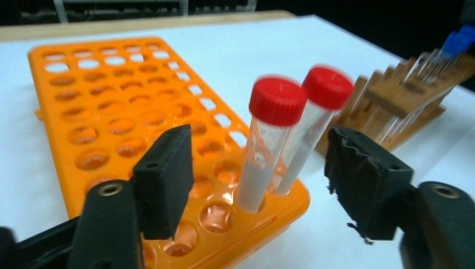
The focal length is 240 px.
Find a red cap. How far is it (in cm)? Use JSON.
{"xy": [278, 101], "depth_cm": 8.3}
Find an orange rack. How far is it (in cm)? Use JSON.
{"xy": [121, 91], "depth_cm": 19.2}
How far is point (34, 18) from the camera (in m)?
1.61
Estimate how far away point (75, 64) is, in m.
0.21
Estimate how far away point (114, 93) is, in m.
0.19
